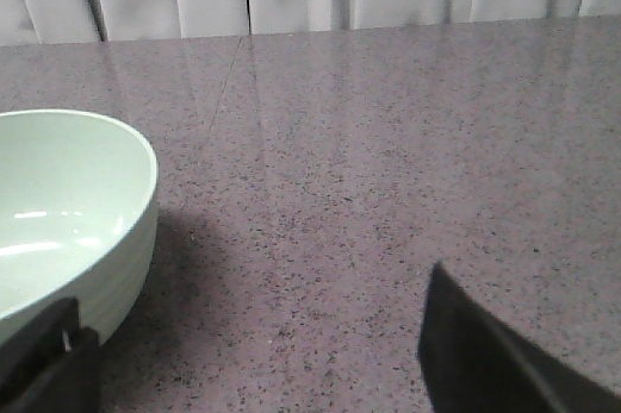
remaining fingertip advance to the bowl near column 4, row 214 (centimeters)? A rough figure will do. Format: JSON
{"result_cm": 26}
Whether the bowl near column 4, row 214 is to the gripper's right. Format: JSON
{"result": false}
